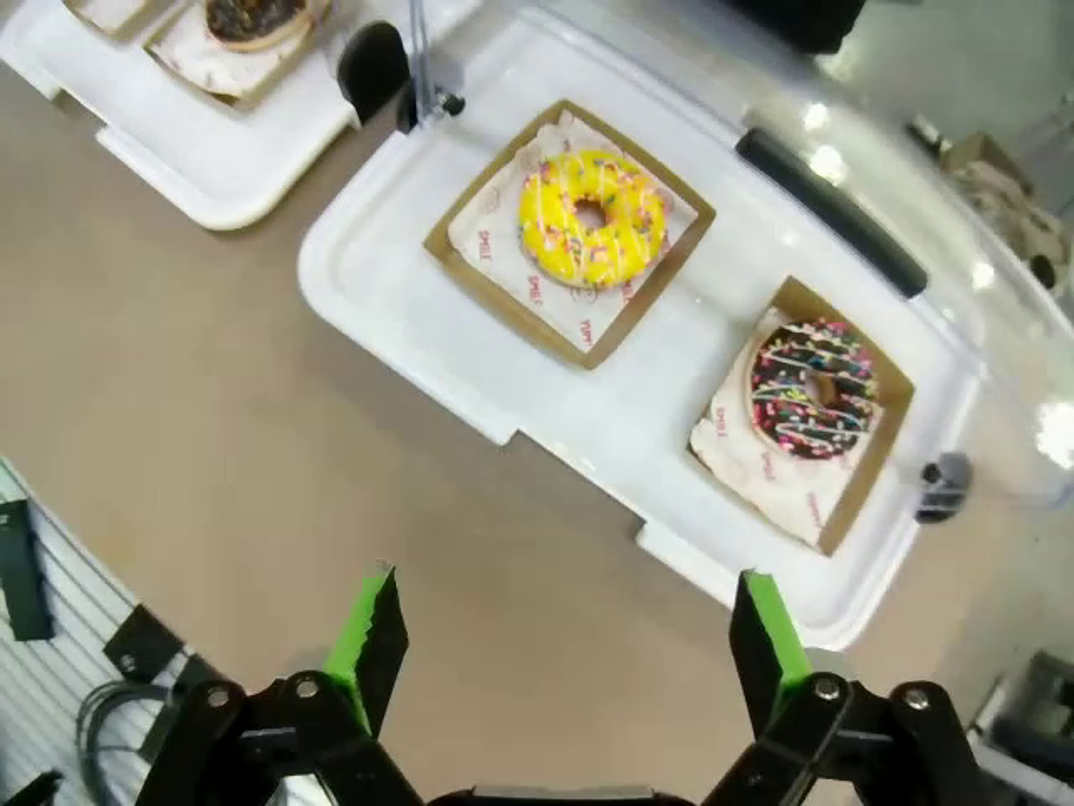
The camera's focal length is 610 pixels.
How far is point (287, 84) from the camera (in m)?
0.374
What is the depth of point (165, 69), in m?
0.358
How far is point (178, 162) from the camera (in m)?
0.359
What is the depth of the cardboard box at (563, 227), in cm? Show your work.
Physical size ≈ 13.8 cm
Edges: (488, 165), (653, 300)
Size in the image = √((653 − 488)² + (300 − 165)²) = 213 px
Depth = focal length × physical size / size in the image = 610 × 13.8 / 213 = 39.5 cm
